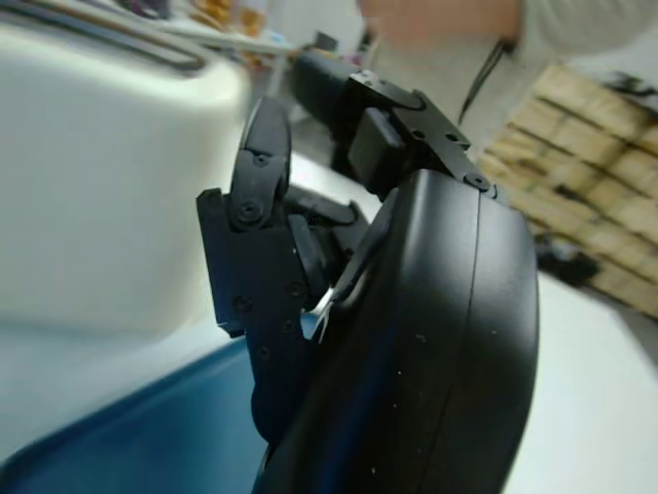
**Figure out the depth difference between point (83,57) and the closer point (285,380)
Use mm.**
Estimated 40mm.

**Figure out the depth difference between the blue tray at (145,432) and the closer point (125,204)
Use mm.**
Estimated 28mm.

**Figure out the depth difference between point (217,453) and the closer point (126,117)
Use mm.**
Estimated 57mm.

